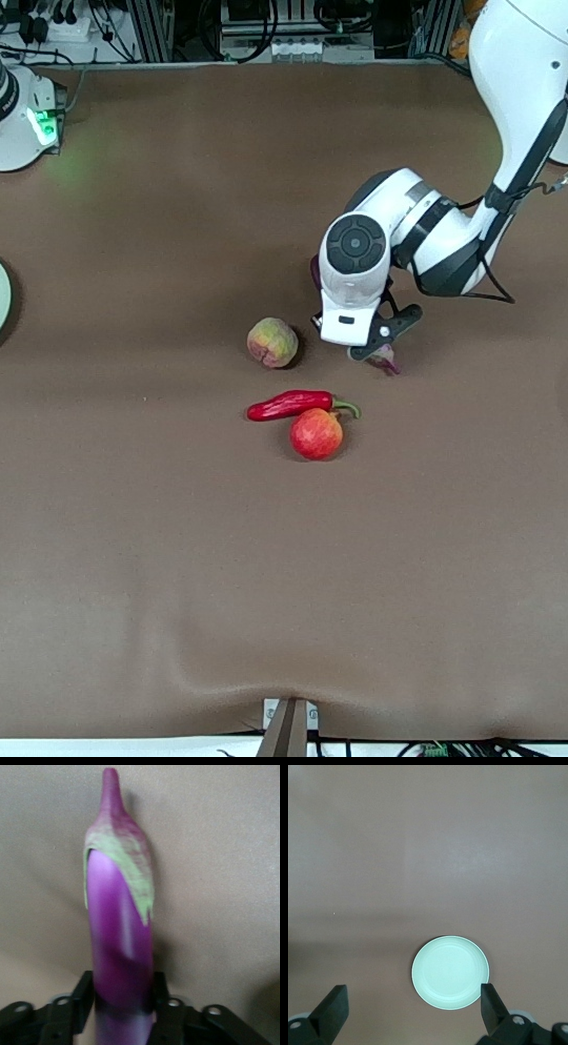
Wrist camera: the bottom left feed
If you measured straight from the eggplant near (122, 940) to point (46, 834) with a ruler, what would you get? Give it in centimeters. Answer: 8.5 cm.
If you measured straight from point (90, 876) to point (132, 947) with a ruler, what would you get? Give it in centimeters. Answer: 4.2 cm.
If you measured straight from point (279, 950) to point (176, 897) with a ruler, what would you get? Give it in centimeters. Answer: 7.1 cm.
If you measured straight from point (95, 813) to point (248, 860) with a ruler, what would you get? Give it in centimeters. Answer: 9.3 cm.
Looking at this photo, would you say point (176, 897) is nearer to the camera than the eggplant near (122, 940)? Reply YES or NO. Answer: NO.
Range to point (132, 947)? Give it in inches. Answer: 4.6 in.
